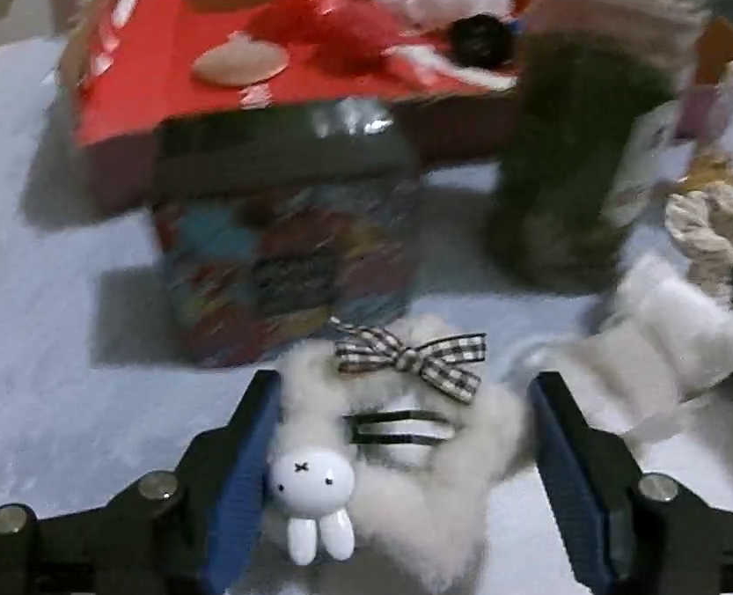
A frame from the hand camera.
| range to the colourful tin near <286, 235> (inches) | 5.2 |
| depth at the checked bow near <413, 358> (inches) | 4.5 |
| the small white bunny charm near <310, 495> vs the point at <102, 282> nearer | small white bunny charm near <310, 495> |
| the fluffy white hair accessory near <406, 471> depth from viewpoint (inches) | 4.2 |
| less depth (the black hair clip near <400, 428> vs the point at <266, 76>) | black hair clip near <400, 428> |
| the small white bunny charm near <310, 495> / the black hair clip near <400, 428> distance (inches) | 1.1 |
| sensor-to-point at <145, 506> distance (inches) | 2.9 |
